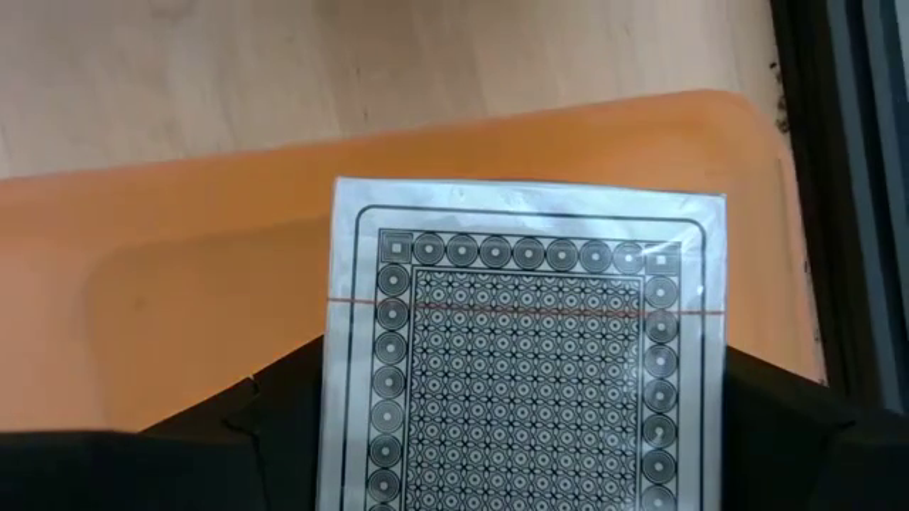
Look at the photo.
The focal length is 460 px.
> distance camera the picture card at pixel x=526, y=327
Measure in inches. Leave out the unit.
2.9
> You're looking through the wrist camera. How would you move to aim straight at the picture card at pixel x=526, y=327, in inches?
right: 0.0, up: 0.8
